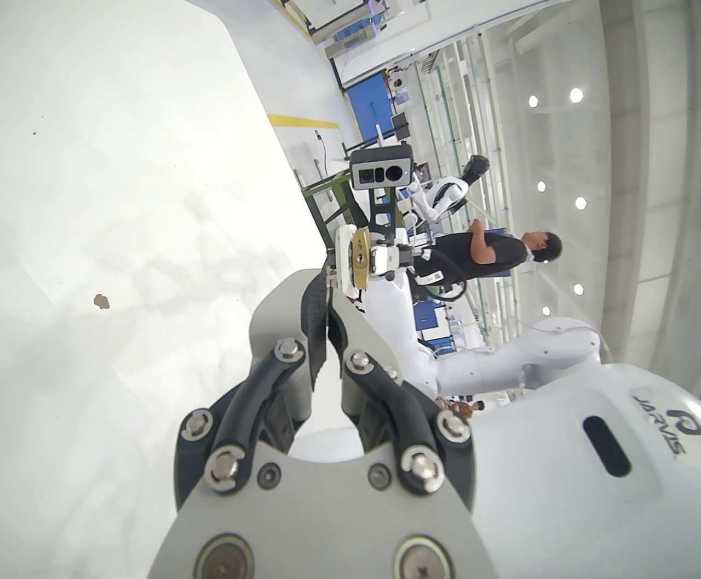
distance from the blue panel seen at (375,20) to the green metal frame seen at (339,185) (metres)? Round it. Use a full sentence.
The actual distance between the blue panel seen at (375,20) and the green metal frame seen at (339,185) is close to 4.37 m.
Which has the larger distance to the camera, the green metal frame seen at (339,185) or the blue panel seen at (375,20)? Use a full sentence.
Checking the green metal frame seen at (339,185) against the blue panel seen at (375,20), the farther from the camera turns out to be the blue panel.
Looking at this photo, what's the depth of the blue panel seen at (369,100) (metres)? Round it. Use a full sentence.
The camera is separated from the blue panel seen at (369,100) by 4.60 m.
